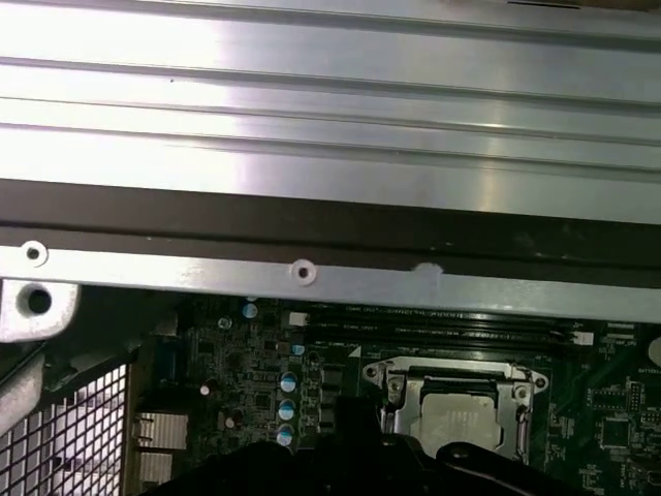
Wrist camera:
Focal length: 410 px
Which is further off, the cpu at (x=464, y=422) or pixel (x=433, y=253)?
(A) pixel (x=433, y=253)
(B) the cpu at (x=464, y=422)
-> B
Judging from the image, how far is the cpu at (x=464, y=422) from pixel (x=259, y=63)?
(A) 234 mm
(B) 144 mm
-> A
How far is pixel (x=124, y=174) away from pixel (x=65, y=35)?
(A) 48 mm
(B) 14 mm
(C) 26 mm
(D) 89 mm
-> D
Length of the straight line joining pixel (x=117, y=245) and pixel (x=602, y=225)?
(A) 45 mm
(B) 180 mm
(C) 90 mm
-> C
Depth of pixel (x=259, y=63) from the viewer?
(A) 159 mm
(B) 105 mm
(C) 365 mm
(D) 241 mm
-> D
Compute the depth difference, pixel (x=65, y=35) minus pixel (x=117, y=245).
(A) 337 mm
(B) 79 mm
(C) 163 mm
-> C
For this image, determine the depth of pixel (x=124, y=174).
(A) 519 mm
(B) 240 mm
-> B
